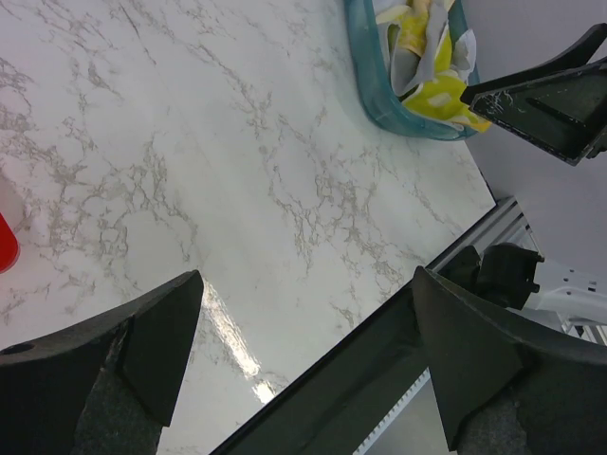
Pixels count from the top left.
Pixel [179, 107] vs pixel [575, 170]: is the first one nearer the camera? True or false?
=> True
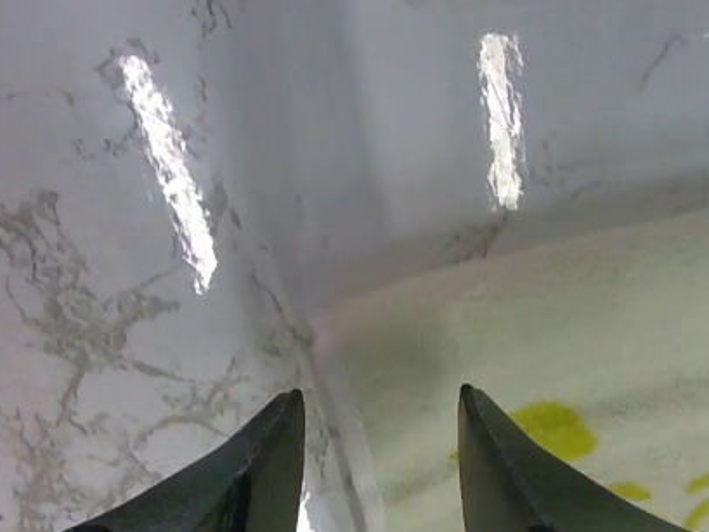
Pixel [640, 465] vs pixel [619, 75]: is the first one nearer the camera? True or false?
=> False
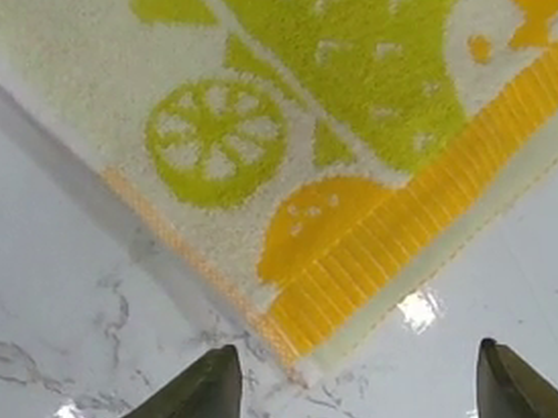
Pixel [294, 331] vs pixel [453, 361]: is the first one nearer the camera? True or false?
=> True
